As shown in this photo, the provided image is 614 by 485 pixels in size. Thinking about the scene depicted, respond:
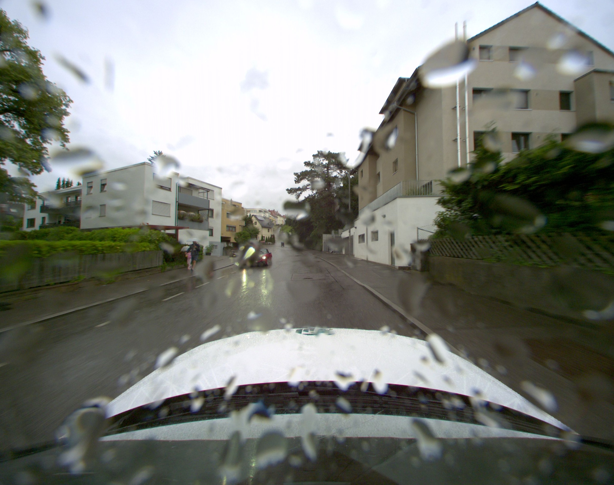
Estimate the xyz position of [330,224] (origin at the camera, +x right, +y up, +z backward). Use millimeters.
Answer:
(3227, 2818, -39681)

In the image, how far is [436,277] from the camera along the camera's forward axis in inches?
299

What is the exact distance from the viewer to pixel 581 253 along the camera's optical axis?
152 inches

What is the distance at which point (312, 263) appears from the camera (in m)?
17.1

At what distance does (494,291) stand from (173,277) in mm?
11671

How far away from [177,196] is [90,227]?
34.2 ft

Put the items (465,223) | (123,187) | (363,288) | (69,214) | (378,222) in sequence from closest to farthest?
1. (465,223)
2. (363,288)
3. (378,222)
4. (123,187)
5. (69,214)

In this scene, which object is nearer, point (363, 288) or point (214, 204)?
point (363, 288)

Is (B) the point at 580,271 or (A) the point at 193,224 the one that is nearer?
(B) the point at 580,271

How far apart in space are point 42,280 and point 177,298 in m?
6.92

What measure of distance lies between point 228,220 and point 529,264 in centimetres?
4960

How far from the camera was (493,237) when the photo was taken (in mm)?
5235

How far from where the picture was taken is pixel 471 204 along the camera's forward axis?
581cm

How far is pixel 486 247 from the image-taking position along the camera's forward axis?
5475mm

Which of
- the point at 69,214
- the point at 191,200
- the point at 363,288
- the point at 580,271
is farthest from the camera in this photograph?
the point at 69,214

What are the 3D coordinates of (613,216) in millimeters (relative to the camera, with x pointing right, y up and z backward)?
(4293, 346, -3263)

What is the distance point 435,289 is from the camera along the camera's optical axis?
6592 mm

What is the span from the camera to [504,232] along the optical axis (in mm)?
5235

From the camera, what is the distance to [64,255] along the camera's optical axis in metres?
7.31

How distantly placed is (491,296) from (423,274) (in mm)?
2734

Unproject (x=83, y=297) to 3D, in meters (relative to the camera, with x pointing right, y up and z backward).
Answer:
(-6.52, -1.59, -6.59)

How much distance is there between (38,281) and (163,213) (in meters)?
19.7

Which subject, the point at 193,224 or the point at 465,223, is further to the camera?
the point at 193,224
